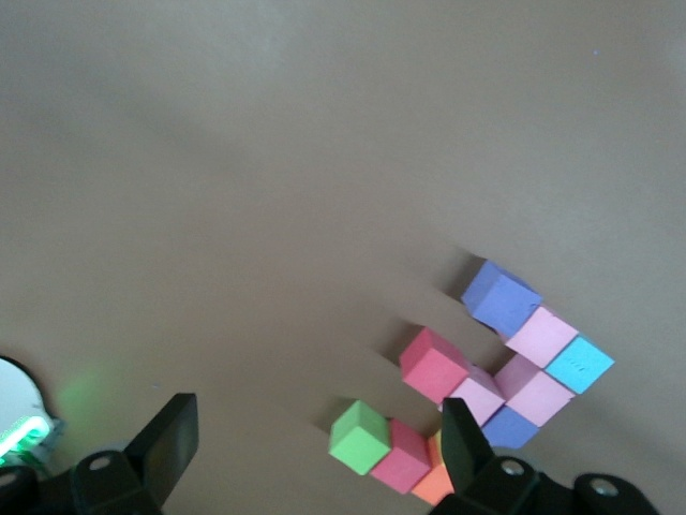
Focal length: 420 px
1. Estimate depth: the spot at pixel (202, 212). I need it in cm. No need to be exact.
53 centimeters from the camera.
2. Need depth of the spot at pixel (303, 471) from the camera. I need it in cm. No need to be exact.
Roughly 64 centimeters.
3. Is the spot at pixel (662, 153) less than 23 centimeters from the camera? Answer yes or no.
No.
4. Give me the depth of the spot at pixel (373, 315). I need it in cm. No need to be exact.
That's 56 centimeters.
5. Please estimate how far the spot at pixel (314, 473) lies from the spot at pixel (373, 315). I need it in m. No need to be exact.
approx 0.28 meters
